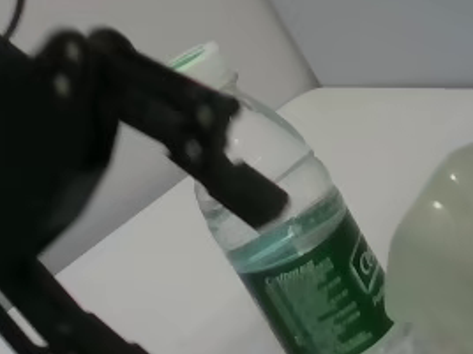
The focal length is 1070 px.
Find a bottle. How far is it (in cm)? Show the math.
Position in the image: (313, 273)
Opposite edges: (231, 262), (339, 195)
Span in the image = sqrt((339 - 231)**2 + (262 - 195)**2) = 127 px
Actual span ~ 5.7 cm
Depth = focal length * actual span / span in the image = 1070 * 5.7 / 127 = 48.0 cm
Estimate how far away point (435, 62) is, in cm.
78.6
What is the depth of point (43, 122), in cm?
33.3
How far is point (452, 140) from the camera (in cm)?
70.1
